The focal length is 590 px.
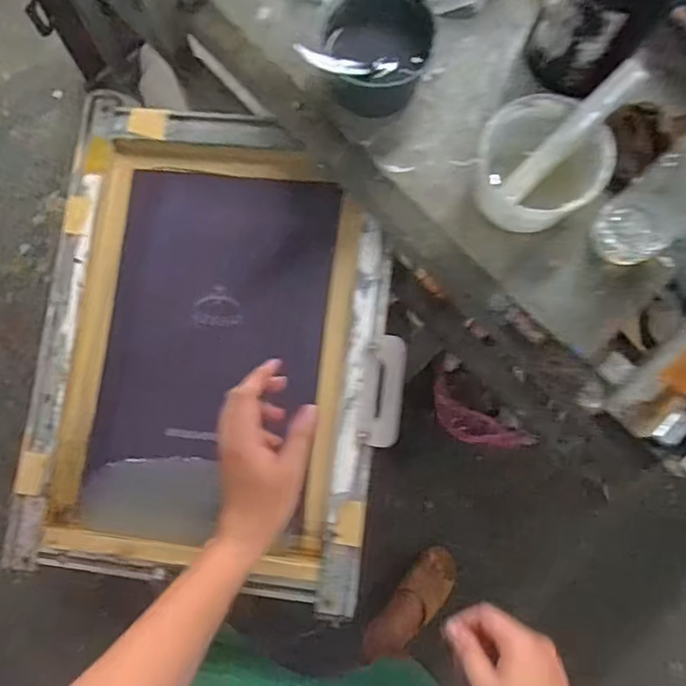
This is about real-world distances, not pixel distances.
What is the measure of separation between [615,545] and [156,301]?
1099 mm

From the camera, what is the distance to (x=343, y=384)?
66.4 cm

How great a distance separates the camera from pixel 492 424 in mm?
1088

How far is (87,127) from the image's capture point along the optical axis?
2.322 feet

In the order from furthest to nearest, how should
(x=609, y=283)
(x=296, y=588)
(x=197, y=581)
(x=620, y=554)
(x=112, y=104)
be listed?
(x=620, y=554) → (x=112, y=104) → (x=296, y=588) → (x=609, y=283) → (x=197, y=581)

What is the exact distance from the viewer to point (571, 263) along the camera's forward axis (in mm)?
573

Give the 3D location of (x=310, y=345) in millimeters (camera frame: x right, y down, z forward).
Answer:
(-38, 3, 687)

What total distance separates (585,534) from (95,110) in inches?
48.00

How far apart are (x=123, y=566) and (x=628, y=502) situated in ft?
3.502

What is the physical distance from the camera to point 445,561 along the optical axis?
127.9 cm

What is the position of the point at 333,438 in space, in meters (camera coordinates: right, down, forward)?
(-0.010, 0.108, 0.663)

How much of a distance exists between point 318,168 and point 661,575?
1.145 metres

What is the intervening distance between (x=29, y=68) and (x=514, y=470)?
1517mm

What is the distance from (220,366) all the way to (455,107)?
1.276ft

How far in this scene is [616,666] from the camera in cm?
123.9

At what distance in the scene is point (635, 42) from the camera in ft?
1.734

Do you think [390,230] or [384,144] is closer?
[384,144]

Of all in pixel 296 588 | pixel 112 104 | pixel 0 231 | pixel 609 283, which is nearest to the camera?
pixel 609 283

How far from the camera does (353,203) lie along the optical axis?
0.674 meters

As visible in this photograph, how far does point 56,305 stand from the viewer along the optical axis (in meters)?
0.690

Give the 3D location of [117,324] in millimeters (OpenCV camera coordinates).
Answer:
(-274, -23, 709)

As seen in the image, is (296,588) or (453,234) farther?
(296,588)

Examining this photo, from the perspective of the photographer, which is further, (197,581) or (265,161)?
(265,161)
